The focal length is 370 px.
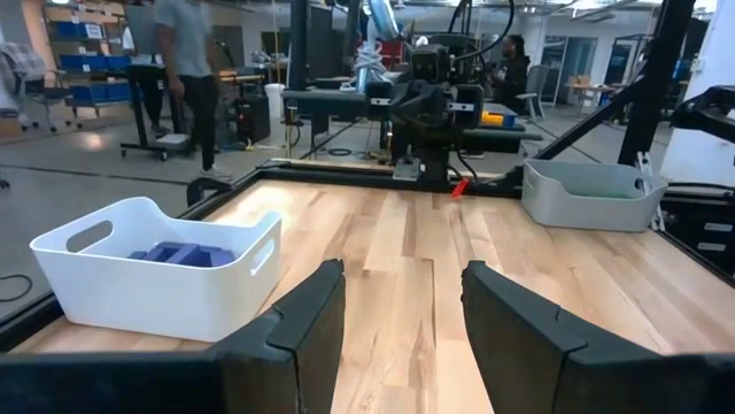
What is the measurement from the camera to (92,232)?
386 mm

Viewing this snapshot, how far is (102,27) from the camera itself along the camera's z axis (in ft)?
14.060

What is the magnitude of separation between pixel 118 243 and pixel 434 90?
44.2 centimetres

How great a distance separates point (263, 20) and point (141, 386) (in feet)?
17.234

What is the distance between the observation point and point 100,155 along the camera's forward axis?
13.504 ft

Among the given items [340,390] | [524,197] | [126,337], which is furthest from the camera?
[524,197]

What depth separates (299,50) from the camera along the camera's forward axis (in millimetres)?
1158

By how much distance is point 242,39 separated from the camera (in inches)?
178.86

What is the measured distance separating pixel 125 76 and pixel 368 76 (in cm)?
427.0

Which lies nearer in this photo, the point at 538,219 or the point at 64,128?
the point at 538,219

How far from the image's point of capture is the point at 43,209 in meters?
2.718

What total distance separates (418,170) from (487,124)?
1.726ft

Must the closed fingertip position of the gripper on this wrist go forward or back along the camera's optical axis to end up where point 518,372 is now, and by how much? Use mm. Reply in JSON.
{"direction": "back", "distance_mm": 38}

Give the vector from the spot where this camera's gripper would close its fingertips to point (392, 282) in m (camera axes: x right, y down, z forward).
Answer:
(0.015, 0.065, 0.327)

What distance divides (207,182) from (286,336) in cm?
65.2

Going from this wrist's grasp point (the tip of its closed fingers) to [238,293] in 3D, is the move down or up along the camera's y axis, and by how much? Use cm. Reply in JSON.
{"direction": "down", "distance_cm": 5.4}

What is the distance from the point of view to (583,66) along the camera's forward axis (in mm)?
4289

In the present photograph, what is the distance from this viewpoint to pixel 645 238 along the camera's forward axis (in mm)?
572

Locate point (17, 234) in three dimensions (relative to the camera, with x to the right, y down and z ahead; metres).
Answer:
(-2.259, 0.149, 2.356)

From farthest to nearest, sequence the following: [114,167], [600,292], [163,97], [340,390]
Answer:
[163,97] > [114,167] > [600,292] > [340,390]

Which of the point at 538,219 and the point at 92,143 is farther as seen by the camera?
the point at 92,143

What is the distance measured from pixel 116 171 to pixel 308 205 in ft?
12.625

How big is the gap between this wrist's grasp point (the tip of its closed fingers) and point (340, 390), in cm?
21.9

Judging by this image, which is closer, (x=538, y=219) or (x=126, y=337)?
(x=126, y=337)

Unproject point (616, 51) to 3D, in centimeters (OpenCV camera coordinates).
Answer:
(277.0, -179.8, 415.5)

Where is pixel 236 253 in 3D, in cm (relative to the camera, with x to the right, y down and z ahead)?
(-15.9, 5.1, 43.8)

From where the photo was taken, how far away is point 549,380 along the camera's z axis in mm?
62
